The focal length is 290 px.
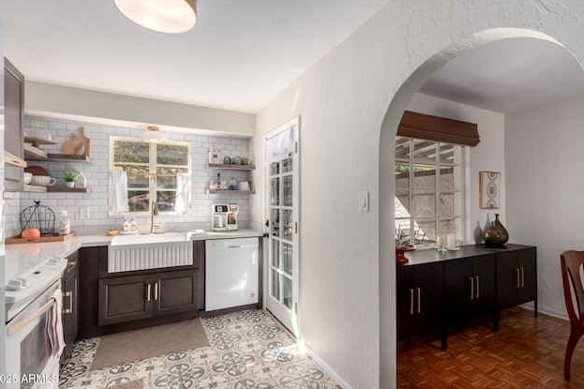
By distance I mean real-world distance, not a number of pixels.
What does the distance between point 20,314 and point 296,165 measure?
2.07 meters

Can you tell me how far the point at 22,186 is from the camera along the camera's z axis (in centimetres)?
211

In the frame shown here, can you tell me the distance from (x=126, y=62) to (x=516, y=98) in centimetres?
392

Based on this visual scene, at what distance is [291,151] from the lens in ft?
9.29

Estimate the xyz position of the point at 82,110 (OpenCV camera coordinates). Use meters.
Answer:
(-2.15, -0.87, 2.96)

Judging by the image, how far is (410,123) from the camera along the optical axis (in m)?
2.88

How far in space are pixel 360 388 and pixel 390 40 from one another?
2.15m

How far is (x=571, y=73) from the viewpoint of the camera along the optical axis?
2553 mm

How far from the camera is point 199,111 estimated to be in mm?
3511

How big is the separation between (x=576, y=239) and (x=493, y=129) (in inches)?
59.4

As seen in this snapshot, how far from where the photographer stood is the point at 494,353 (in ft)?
8.14

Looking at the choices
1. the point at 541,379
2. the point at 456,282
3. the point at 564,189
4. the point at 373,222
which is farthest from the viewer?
the point at 564,189

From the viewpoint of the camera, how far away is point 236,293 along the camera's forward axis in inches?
132

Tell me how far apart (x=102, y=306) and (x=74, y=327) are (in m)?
0.28

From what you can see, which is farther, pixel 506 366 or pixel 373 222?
pixel 506 366

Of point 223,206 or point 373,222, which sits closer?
point 373,222

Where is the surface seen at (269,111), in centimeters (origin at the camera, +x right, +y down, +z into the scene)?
(-26, -97, 336)

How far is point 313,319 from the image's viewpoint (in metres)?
2.43

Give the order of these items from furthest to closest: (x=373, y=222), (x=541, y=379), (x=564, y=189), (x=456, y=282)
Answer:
(x=564, y=189) → (x=456, y=282) → (x=541, y=379) → (x=373, y=222)

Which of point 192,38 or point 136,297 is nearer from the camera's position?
point 192,38

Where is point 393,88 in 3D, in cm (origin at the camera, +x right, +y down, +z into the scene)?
(57, -60, 163)

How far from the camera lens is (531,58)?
2.28 meters

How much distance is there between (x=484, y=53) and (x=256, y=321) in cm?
323
